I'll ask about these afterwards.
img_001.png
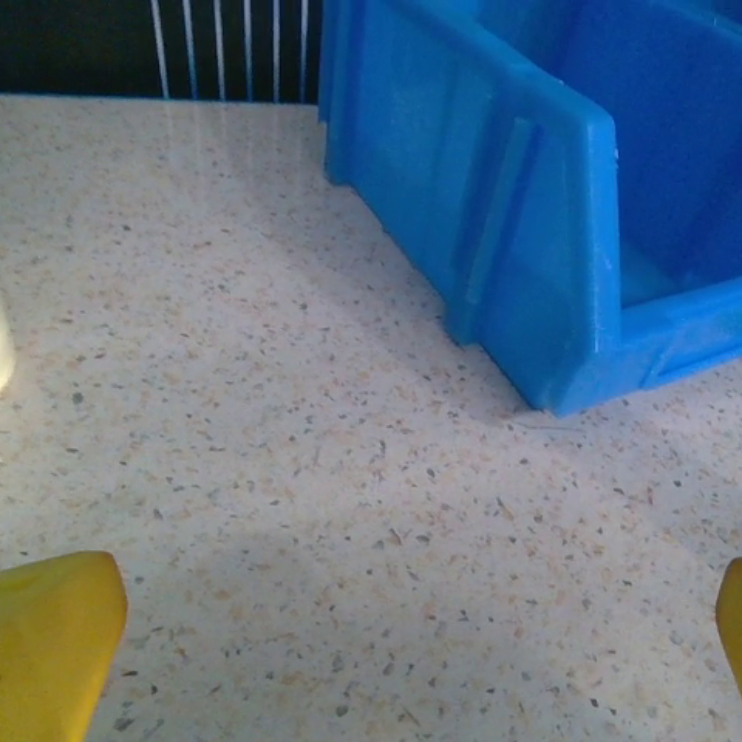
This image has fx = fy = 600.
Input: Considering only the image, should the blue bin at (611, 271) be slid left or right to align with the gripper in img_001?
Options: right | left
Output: left
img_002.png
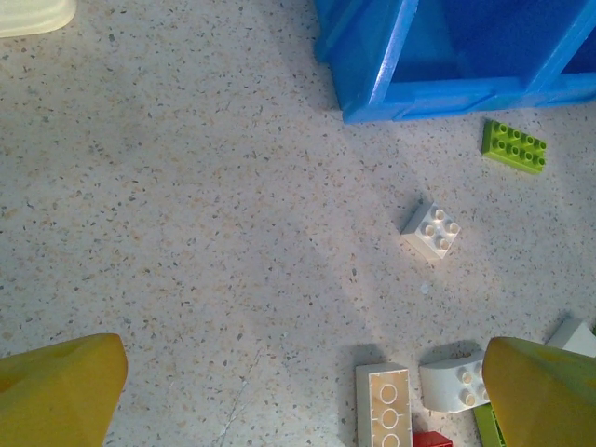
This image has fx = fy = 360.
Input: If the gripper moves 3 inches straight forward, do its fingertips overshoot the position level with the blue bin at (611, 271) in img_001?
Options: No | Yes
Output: No
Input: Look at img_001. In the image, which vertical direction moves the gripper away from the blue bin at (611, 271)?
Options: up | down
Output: down
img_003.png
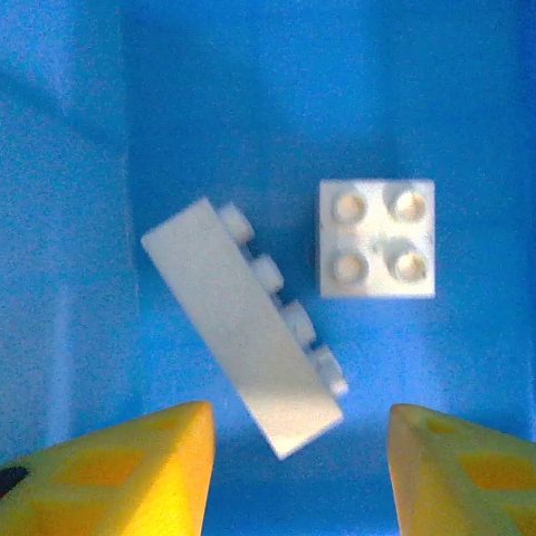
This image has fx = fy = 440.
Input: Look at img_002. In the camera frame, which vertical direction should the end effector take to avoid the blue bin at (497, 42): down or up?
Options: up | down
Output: down
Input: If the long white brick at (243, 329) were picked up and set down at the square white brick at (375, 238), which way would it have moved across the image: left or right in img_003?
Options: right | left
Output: right
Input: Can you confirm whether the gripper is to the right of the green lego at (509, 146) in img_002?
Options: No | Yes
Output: No
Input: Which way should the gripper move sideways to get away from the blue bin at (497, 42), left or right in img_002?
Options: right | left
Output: left
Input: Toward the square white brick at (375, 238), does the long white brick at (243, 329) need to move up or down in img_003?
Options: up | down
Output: up
